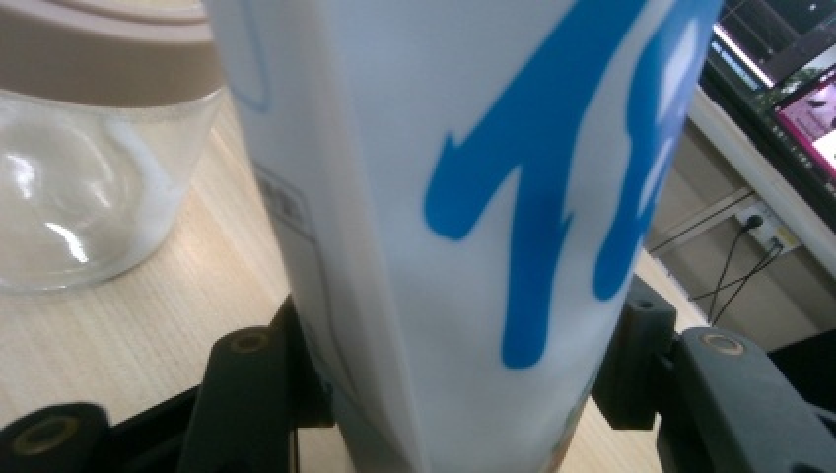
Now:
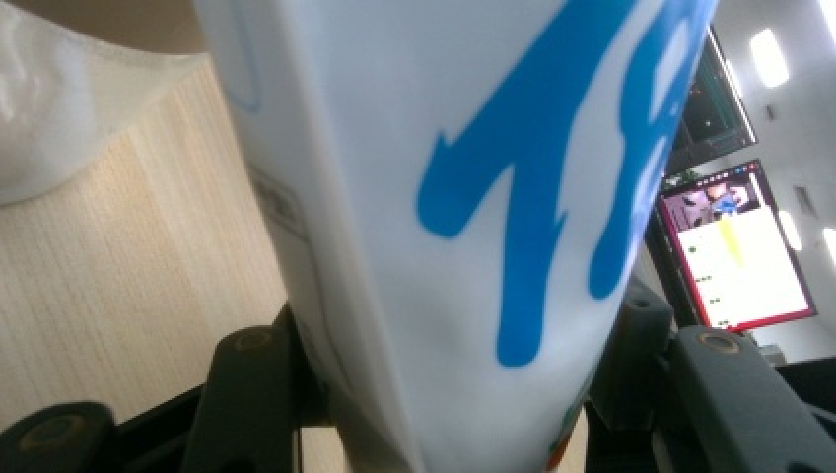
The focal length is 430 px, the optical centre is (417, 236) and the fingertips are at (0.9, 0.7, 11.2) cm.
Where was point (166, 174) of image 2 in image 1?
[238, 222]
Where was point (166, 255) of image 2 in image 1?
[251, 290]
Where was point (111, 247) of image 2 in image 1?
[205, 292]
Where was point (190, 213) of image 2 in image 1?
[263, 251]
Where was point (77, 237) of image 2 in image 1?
[178, 288]
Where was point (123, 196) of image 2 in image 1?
[205, 247]
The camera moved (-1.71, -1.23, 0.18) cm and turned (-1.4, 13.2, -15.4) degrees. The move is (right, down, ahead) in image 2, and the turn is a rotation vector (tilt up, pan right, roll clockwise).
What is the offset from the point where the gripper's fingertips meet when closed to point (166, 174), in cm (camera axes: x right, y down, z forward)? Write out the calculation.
Match in image 1: (238, 222)
Lens distortion: small
Corrected for the turn = (238, 222) rotated by (1.4, -13.2, 15.4) degrees = (121, 141)
Disparity in x = 121 − 166 = -45 px
Pixels from centre = 121 − 417 = -296 px
Depth = (focal length × move right − pixels from centre × move ahead) / disparity = (430 × (-1.71) − (-296) × 0.18) / (-45) = (-735.3 − (-53.28)) / (-45) = -682.02 / (-45) = 15.2 cm
Right of the camera = (x − centre x) × depth / focal length = (166 − 417) × 15.2 / 430 = -8.9 cm
Down from the camera = (y − centre y) × depth / focal length = (174 − 236) × 15.2 / 430 = -2.2 cm
Offset = (right, down, depth) − fingertips = (-8.9, -2.2, 15.2) − (0.9, 0.7, 11.2) = (-9.8, -2.9, 4.0) cm
Between the fingers? no
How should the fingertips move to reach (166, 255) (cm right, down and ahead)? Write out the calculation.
Match in image 1: (251, 290)
Lens distortion: small
Corrected for the turn = (251, 290) rotated by (1.4, -13.2, 15.4) degrees = (117, 219)
Disparity in x = 117 − 166 = -49 px
Pixels from centre = 117 − 417 = -300 px
Depth = (focal length × move right − pixels from centre × move ahead) / disparity = (430 × (-1.71) − (-300) × 0.18) / (-49) = (-735.3 − (-54)) / (-49) = -681.3 / (-49) = 13.9 cm
Right of the camera = (x − centre x) × depth / focal length = (166 − 417) × 13.9 / 430 = -8.1 cm
Down from the camera = (y − centre y) × depth / focal length = (255 − 236) × 13.9 / 430 = 0.6 cm
Offset = (right, down, depth) − fingertips = (-8.1, 0.6, 13.9) − (0.9, 0.7, 11.2) = (-9.0, -0.1, 2.7) cm
Between the fingers? no
